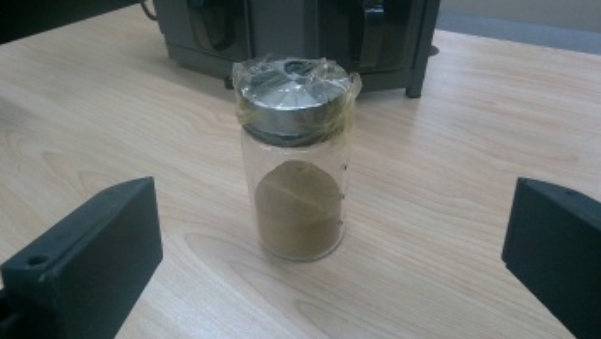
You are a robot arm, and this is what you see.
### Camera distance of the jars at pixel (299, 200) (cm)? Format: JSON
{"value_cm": 21.1}

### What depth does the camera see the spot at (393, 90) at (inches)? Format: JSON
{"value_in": 16.8}

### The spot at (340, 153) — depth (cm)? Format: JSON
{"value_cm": 20.2}

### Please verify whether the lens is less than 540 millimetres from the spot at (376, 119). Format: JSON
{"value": true}

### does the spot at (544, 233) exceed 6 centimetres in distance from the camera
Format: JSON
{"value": true}

